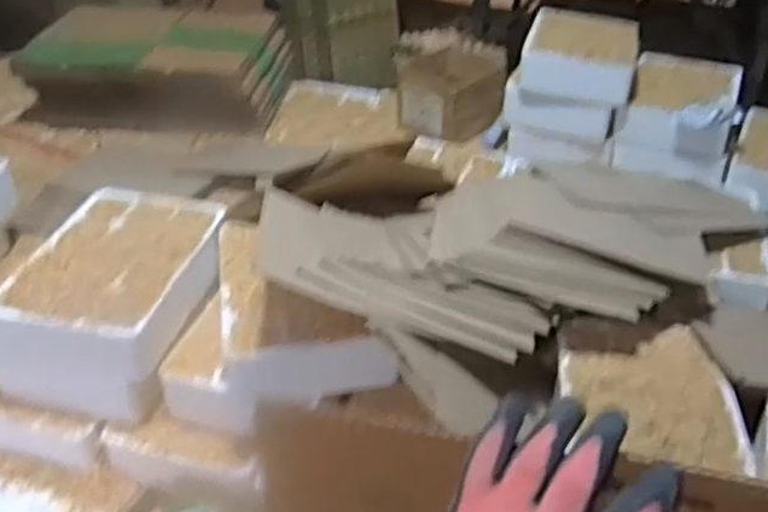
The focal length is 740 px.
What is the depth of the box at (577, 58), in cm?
130.9
